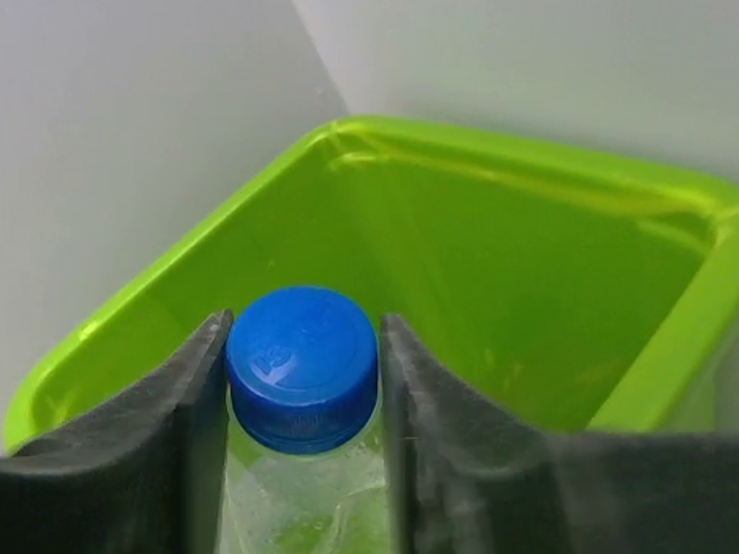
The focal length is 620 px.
Which is closer to where the photo was taken from, point (63, 449) or point (322, 542)? -> point (63, 449)
How long would a straight line from point (142, 24) to point (63, 449) be in mm? Leave out the unit. -> 388
what's the real distance point (255, 87) to point (291, 224)
Give it in mm. Leave out the unit. -> 112
Depth of point (232, 275) from the viewer in mm? Leave out the unit. -> 418
Say which is nearer to the lens: point (142, 24) or point (255, 87). -> point (142, 24)
Can you estimate how far point (138, 247) is from point (322, 542) in mm? Leave out the unit. -> 357
In this picture, how far from the camera is point (138, 247) in mm? Leave out the unit. -> 449
Is point (291, 224) more distant from the camera than 230 mm? Return a boolean. -> True
